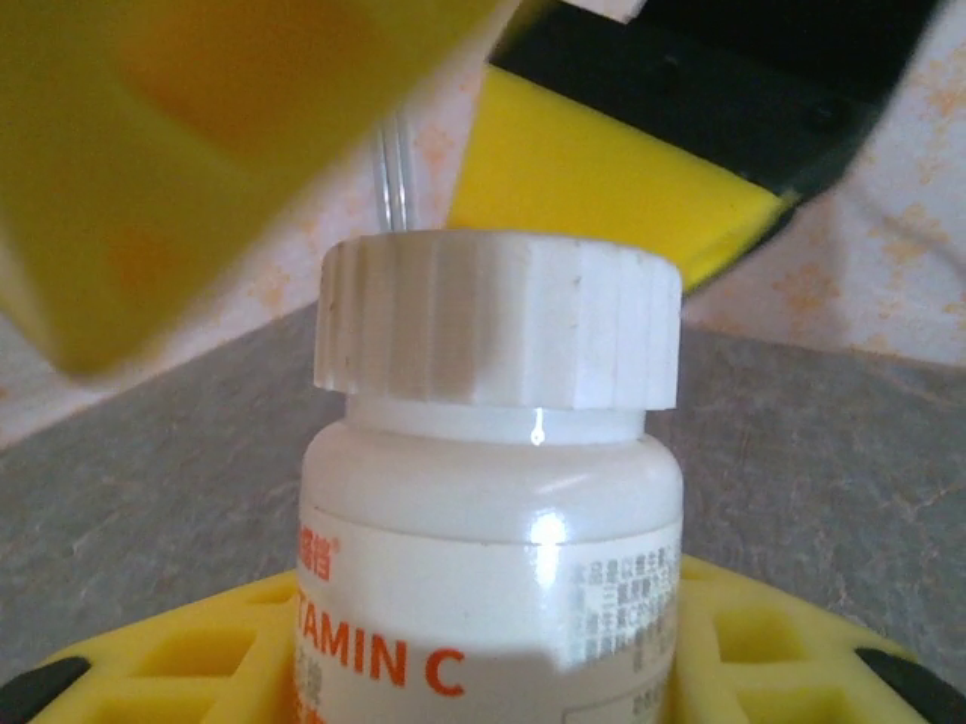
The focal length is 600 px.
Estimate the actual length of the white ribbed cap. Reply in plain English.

The overall length of the white ribbed cap works out to 3.7 cm.

